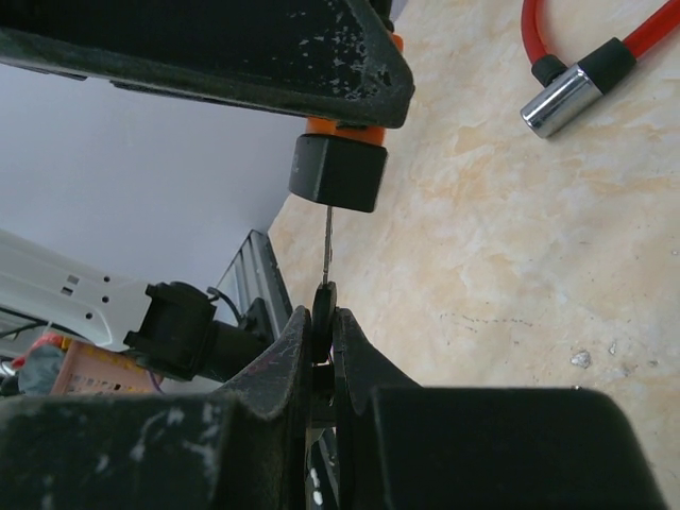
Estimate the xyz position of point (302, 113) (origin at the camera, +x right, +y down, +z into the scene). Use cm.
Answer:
(-0.8, -3.1, 8.8)

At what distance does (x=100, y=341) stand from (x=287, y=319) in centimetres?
19.8

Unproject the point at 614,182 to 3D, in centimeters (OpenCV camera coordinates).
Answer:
(14.4, -4.0, 21.6)

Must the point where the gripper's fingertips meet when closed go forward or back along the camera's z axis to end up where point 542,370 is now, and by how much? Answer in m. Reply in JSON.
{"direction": "forward", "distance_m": 0.058}

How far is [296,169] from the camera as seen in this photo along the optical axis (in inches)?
4.18

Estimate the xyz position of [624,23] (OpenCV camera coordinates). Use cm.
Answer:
(17.5, -14.4, 25.3)

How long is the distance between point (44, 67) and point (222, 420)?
0.068 m

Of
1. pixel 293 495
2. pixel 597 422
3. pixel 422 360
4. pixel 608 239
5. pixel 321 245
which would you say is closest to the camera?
pixel 597 422

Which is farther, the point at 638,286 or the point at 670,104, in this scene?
the point at 670,104

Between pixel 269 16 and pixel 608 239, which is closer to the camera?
pixel 269 16

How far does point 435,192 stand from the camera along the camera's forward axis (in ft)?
1.125

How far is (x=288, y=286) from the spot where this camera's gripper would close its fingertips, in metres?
0.368

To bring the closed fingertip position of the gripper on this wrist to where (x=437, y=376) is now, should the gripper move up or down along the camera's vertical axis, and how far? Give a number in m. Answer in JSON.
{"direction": "down", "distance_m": 0.054}

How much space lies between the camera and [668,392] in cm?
16.2

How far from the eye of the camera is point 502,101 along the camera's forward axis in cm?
31.9

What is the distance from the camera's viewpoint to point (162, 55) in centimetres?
7.5

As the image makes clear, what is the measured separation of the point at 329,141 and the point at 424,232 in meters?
0.249

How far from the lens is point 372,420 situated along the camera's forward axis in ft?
0.120

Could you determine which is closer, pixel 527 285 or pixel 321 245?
pixel 527 285

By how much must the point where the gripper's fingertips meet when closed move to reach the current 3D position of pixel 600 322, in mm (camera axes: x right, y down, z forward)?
(126, 10, 45)

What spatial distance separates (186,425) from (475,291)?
25.2cm

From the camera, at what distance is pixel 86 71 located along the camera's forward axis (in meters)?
0.069

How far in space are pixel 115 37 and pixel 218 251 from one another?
69.3 cm

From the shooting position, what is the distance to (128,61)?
0.234ft

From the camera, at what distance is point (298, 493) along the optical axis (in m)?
0.064

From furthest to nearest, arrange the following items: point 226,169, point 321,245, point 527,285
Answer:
point 226,169 → point 321,245 → point 527,285

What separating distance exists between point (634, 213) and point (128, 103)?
62.8cm
